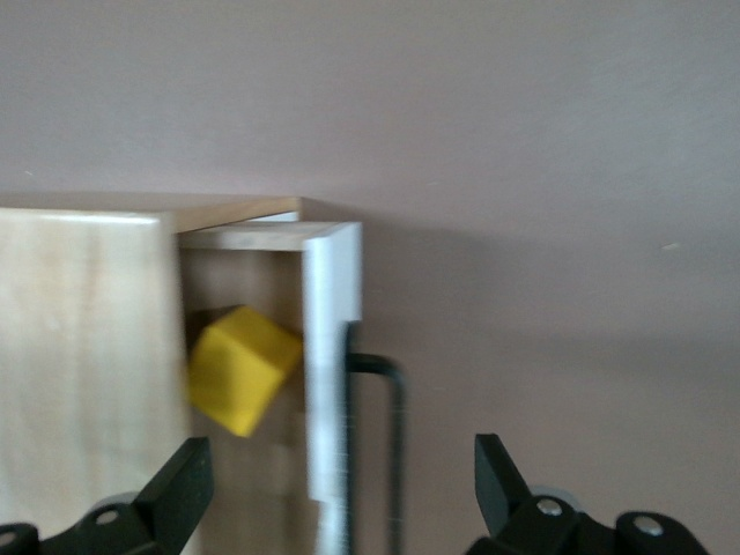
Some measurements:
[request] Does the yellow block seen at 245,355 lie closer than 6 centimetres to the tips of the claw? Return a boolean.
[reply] False
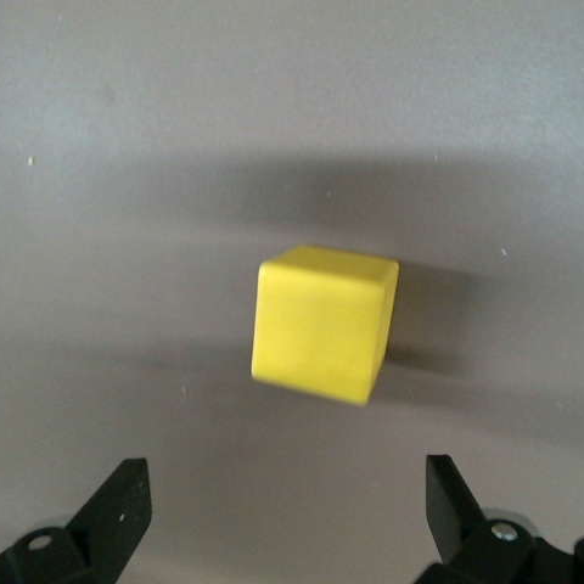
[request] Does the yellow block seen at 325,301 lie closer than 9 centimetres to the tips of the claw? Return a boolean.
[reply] True
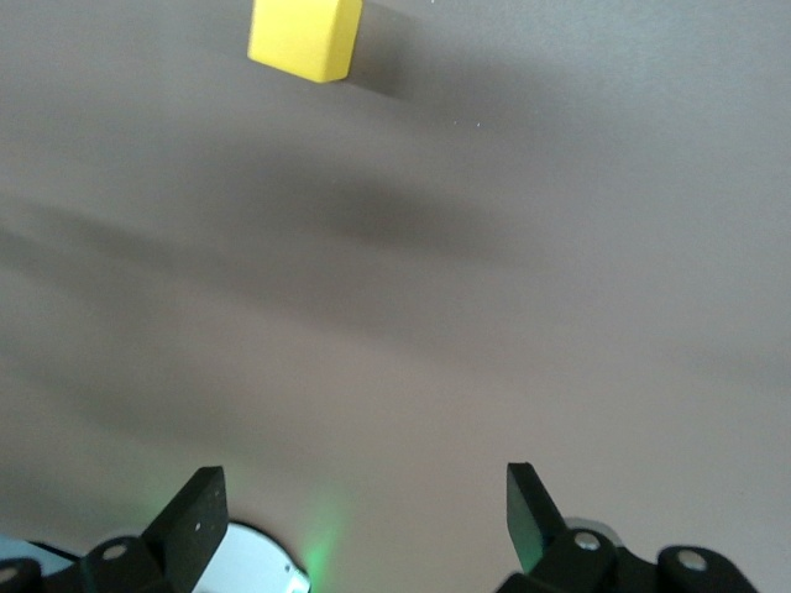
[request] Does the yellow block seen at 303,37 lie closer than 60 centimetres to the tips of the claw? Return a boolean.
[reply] True
